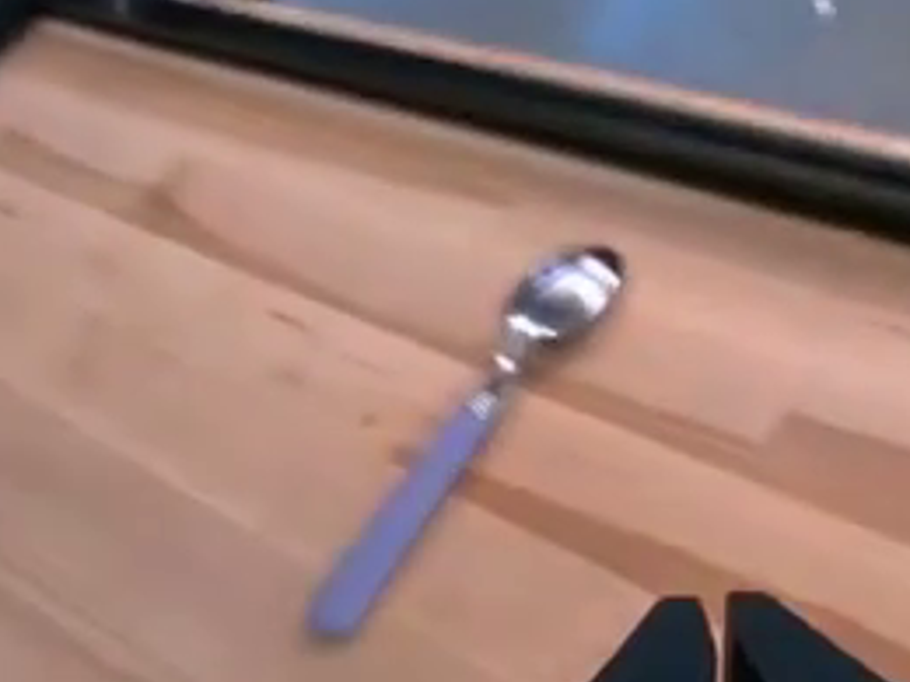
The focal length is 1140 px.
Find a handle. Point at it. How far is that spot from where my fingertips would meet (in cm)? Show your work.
Where the fingertips would meet: pixel (714, 646), depth ≈ 10.9 cm
Handle: pixel (362, 571), depth ≈ 36.1 cm
Ahead = object depth − fingertip depth = 36.1 − 10.9 = 25.2 cm
Right of the fingertips ≈ -8.7 cm
Down from the fingertips ≈ 1.9 cm
Distance = √(ahead² + right² + down²) = √(25.2² + (-8.7)² + 1.9²) = 26.7 cm
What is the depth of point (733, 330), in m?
0.374
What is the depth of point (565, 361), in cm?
38.8
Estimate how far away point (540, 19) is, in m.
2.102
